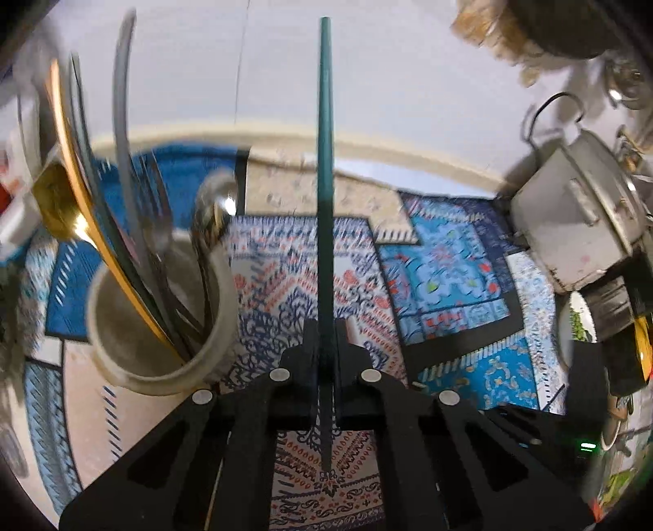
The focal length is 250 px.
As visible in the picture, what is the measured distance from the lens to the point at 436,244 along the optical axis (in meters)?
0.31

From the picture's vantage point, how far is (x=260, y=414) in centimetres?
6.0

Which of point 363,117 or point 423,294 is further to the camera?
point 363,117

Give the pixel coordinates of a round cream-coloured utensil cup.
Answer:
(163,323)

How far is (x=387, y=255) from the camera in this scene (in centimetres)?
27.9

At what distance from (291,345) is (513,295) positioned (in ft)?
1.08

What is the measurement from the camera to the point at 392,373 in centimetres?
21.2

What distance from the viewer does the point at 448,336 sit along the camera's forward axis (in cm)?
24.6

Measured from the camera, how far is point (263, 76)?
216 mm

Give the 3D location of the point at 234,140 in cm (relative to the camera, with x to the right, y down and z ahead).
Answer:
(-11.3, -15.1, 26.7)

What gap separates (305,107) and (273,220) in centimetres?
14.8

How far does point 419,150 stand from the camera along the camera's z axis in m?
0.34

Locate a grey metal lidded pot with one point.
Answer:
[580, 213]

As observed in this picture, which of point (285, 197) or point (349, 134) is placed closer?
point (285, 197)

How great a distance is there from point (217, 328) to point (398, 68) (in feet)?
1.05

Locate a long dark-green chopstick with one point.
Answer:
(325, 172)

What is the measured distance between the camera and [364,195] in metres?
0.32

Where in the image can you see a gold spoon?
[61,204]

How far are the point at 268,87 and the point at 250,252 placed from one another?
19.1cm

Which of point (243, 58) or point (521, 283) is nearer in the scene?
point (243, 58)

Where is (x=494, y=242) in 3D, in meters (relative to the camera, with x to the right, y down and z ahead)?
(0.273, -0.033, 0.342)
